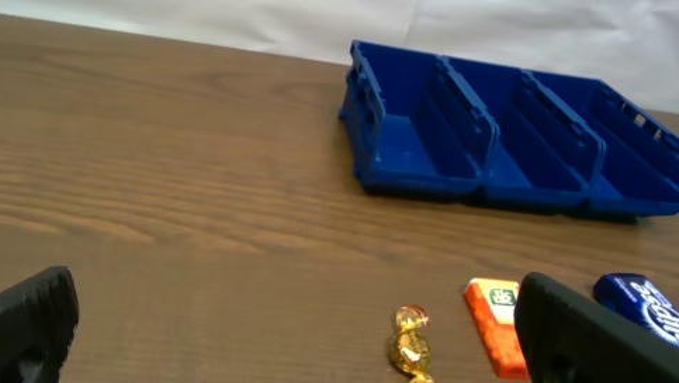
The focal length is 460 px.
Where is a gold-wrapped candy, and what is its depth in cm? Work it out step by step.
Pixel: (411, 352)
Edge pixels: (391, 346), (426, 343)
Apparent size = sqrt((426 - 391)**2 + (346 - 343)**2) = 35 px
True size ~ 2.0 cm
Distance = focal length * true size / apparent size = 460 * 2.0 / 35 = 26.3 cm
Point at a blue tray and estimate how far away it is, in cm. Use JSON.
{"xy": [491, 134], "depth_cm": 36.9}
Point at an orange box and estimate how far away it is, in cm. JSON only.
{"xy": [491, 293], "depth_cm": 31.0}
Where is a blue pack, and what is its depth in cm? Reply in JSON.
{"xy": [626, 292], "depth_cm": 31.7}
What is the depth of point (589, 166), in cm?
38.9
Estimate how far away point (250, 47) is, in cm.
60.1
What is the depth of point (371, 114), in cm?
40.0
